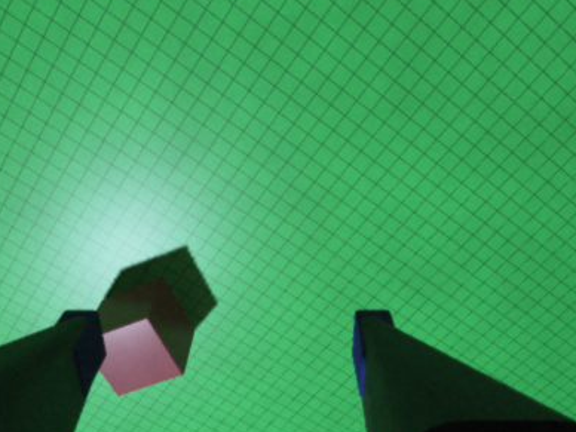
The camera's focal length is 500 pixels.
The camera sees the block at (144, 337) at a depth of twenty-six centimetres.
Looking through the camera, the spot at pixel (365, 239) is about twenty-nine centimetres away.
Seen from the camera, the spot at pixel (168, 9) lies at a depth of twenty-four centimetres.
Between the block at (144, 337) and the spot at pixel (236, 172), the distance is ten centimetres.
